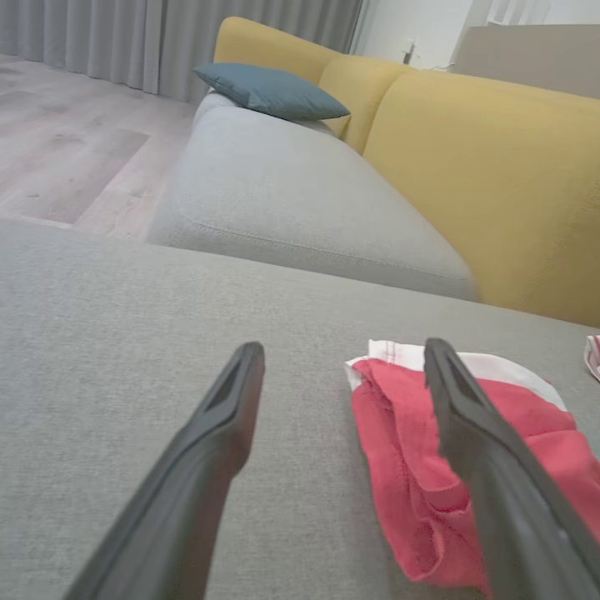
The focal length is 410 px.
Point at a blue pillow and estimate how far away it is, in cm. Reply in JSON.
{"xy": [268, 90], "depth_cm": 150.9}
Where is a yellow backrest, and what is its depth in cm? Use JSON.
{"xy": [564, 186], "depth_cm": 65.3}
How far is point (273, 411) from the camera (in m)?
0.250
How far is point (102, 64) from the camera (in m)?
2.993
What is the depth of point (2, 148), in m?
1.393
